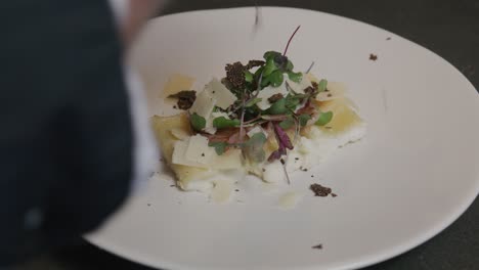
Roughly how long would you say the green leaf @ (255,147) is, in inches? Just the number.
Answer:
0.7
